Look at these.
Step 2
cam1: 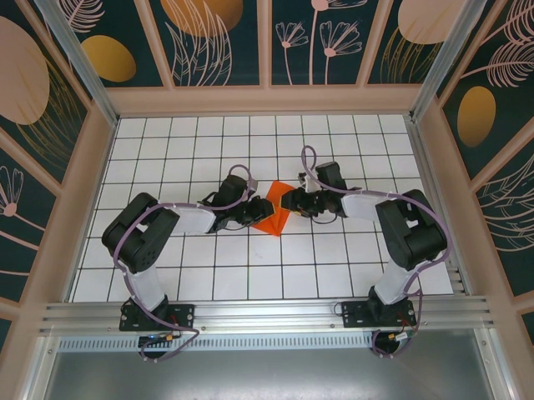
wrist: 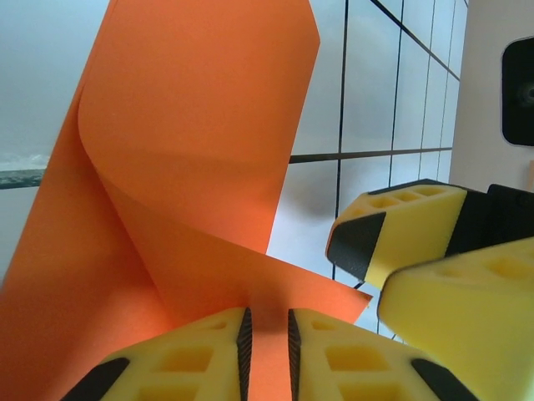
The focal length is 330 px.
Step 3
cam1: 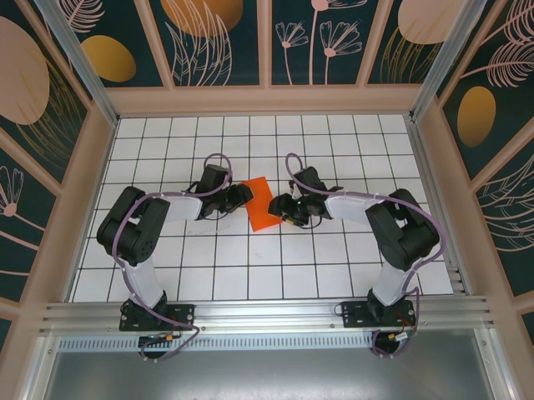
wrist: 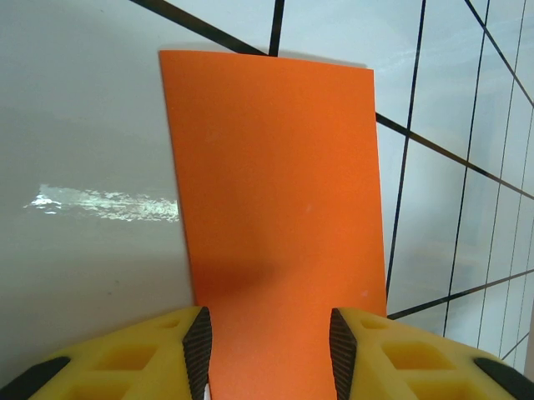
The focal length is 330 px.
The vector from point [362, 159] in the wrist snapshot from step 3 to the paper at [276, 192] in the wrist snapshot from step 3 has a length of 53 millimetres.
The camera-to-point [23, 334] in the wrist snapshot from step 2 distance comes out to 79 millimetres.
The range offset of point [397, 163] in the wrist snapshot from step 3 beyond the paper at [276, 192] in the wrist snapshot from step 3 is 57 millimetres.
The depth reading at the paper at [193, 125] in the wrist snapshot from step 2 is 112 millimetres.
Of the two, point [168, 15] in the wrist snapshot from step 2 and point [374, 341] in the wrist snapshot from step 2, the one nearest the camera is point [374, 341] in the wrist snapshot from step 2.
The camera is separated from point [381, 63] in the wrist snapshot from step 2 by 236 millimetres.
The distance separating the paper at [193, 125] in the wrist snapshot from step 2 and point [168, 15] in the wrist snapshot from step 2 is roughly 33 millimetres.
